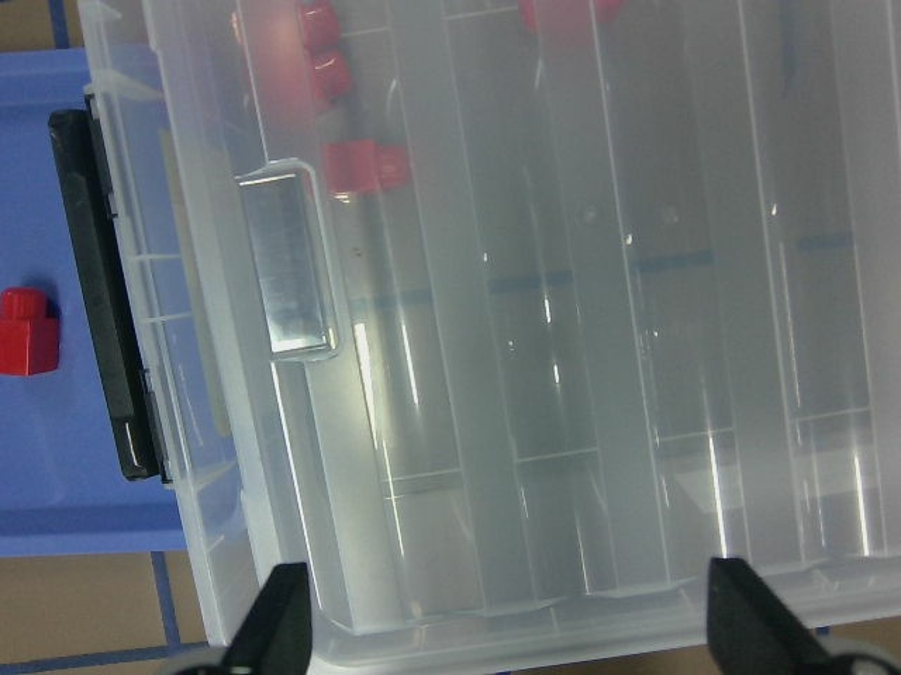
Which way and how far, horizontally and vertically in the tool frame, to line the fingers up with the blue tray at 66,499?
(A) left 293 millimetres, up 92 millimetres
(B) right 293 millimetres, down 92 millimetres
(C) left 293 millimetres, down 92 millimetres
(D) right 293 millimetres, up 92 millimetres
(C)
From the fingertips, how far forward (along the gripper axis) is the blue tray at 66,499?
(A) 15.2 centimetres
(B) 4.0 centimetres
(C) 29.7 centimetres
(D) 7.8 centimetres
(C)
